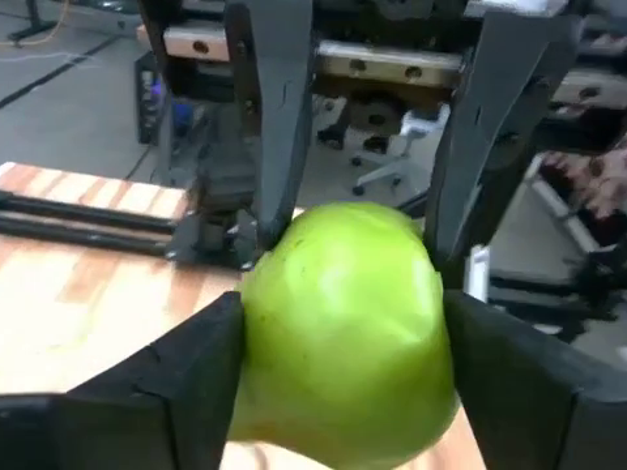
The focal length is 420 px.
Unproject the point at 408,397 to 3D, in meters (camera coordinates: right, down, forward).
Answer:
(0.021, 0.036, 0.093)

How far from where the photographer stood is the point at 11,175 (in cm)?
70.3

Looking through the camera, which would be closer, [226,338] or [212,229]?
[226,338]

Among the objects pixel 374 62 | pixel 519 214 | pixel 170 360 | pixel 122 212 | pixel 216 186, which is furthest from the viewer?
pixel 519 214

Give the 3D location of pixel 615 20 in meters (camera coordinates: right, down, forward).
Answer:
(0.097, -0.069, 0.139)

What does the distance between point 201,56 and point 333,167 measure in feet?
8.99

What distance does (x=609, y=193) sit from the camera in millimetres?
2102

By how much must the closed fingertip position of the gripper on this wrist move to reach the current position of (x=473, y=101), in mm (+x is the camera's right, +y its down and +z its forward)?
(41, -60, 18)

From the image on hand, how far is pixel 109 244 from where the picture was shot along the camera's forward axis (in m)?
0.61

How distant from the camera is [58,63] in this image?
11.307 feet

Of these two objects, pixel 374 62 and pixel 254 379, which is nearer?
pixel 254 379

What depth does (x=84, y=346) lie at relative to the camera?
0.47 m

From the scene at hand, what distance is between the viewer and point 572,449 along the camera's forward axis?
0.06 metres

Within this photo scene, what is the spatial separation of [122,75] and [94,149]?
4.609 feet

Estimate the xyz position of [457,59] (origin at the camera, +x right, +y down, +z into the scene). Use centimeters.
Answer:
(5.3, -6.5, 15.7)

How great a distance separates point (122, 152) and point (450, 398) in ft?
9.02

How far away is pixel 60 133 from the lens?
256.2cm

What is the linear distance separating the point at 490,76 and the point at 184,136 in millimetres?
2405

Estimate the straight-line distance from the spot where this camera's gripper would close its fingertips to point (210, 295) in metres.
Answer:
0.49

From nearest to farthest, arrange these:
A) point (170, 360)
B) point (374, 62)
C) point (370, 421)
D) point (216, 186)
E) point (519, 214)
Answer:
point (170, 360) < point (370, 421) < point (374, 62) < point (216, 186) < point (519, 214)

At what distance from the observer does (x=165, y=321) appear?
0.53 metres

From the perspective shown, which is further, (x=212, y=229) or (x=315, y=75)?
(x=212, y=229)

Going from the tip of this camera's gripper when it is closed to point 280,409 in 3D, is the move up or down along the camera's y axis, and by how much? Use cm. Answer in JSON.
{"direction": "down", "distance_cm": 2.0}

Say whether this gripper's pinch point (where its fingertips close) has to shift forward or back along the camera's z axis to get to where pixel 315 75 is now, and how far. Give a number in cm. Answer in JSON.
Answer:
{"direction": "forward", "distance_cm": 6.5}

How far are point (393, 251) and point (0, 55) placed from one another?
4.34 meters

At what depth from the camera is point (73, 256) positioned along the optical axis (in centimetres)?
58.5

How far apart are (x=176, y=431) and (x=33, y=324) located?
1.737ft
